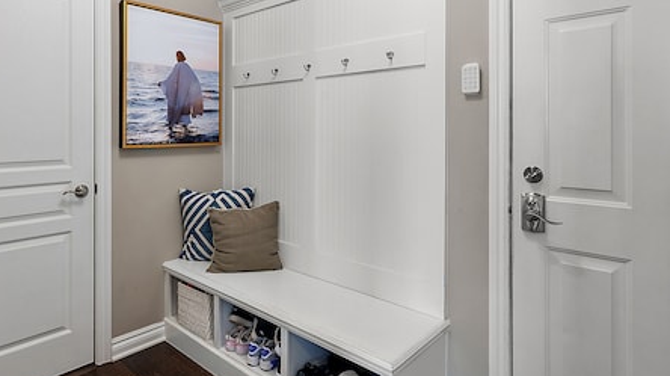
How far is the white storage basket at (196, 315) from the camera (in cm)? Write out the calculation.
Edge pixels: (177, 282), (212, 340)
Physical size: about 36.1 cm
Size in the image = sqrt((212 - 177)^2 + (340 - 282)^2) = 68 px
Focal length: about 440 px
Distance = focal length * physical size / size in the image = 440 * 36.1 / 68 = 233.6 cm
